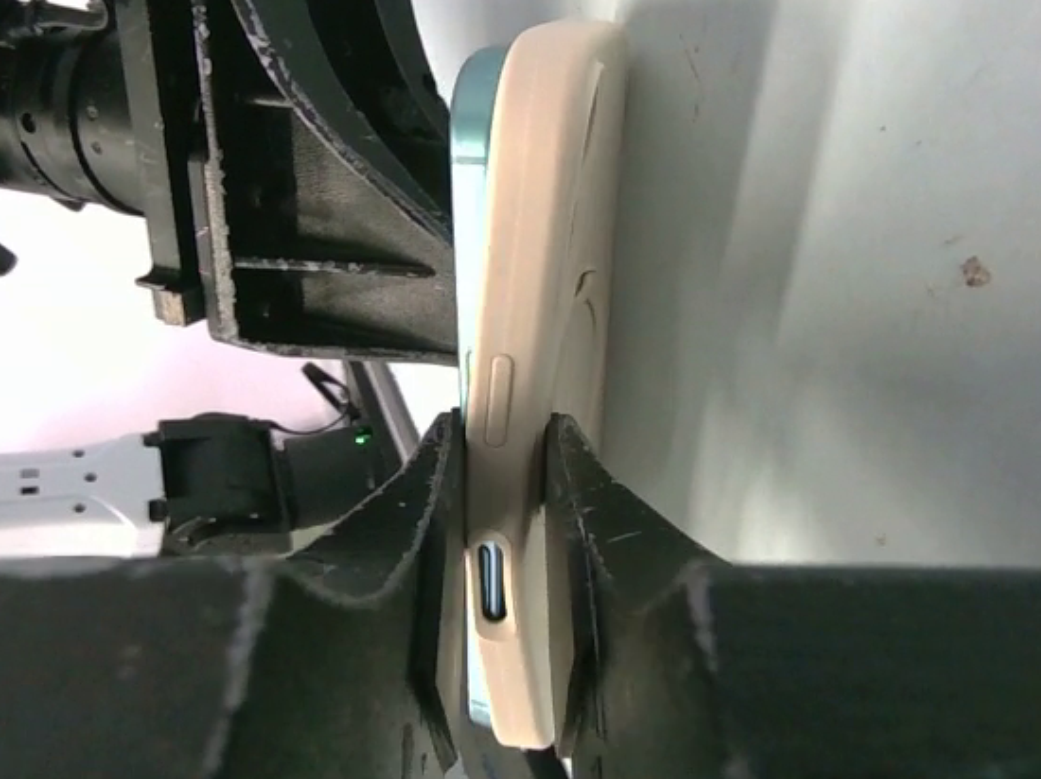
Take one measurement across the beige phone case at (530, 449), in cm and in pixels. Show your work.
Actual span ≈ 14.4 cm
Endpoints: (509, 744), (562, 22)
Span in the image = √((562 - 509)² + (744 - 22)²) = 724 px
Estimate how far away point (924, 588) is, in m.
0.034
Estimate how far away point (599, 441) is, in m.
0.197
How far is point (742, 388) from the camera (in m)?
0.143
